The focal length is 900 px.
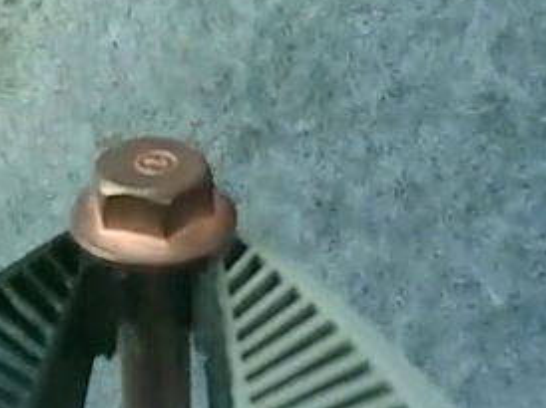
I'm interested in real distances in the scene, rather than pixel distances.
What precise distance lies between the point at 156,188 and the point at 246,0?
199 millimetres

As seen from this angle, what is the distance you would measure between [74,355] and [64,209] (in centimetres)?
21.1

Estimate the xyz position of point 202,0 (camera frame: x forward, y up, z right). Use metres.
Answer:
(0.299, 0.069, -0.023)

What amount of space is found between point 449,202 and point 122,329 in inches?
7.31

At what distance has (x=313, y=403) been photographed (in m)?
0.096

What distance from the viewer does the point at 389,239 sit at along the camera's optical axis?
0.293 m

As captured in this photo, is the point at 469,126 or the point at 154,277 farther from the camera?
the point at 469,126

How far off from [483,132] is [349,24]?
5.3 cm

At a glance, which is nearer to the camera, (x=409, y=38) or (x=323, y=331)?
(x=323, y=331)

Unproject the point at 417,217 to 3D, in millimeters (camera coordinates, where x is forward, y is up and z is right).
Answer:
(291, -4, 44)

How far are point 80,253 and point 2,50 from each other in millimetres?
223

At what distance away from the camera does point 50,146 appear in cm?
31.3

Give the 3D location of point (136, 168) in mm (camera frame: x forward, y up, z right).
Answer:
(111, 4, -17)

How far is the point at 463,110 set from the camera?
286mm

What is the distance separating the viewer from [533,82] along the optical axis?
28.1 cm

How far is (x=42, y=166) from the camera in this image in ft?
1.031

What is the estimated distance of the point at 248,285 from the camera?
111 mm

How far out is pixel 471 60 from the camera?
28.4 centimetres

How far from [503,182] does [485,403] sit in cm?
6.6

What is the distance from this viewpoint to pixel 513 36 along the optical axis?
28.1cm

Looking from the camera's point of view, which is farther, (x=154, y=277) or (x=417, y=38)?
(x=417, y=38)
